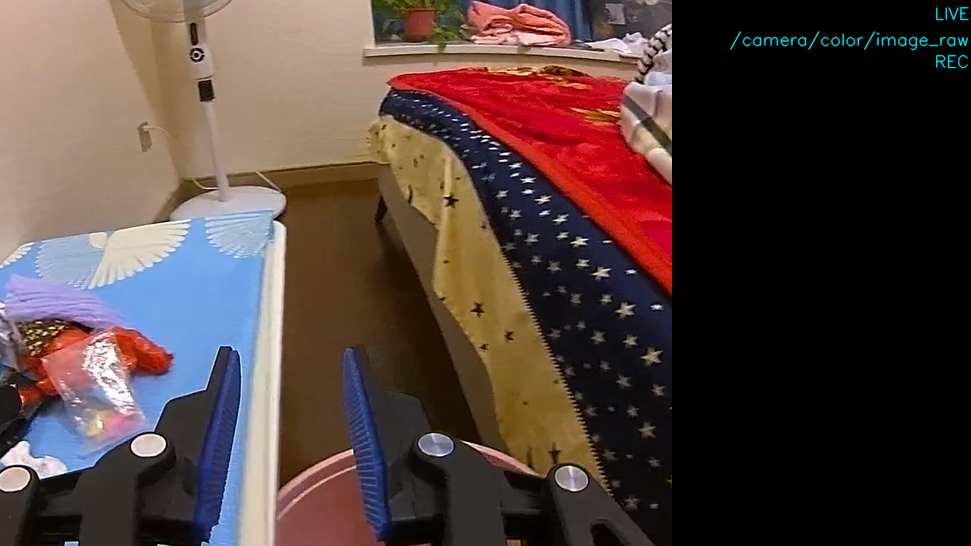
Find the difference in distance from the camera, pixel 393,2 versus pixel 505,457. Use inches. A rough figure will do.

47 inches

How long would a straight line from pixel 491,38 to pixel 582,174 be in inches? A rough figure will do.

58 inches

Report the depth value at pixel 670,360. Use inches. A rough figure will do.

8 inches

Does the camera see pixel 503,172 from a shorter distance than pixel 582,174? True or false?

false

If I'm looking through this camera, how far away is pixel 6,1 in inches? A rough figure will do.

22 inches

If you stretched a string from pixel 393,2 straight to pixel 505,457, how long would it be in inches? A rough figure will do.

67 inches

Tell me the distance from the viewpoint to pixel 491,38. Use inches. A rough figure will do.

60 inches

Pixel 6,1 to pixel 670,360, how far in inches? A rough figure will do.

40 inches

